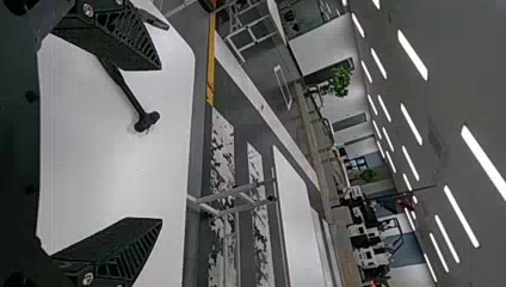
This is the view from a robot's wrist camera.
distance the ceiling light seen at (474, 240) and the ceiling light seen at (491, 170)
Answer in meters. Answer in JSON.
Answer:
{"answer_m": 2.211}
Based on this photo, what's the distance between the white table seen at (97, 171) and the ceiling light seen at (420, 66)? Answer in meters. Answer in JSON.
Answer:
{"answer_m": 5.585}
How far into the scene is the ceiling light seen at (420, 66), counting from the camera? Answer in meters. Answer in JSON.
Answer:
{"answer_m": 4.720}
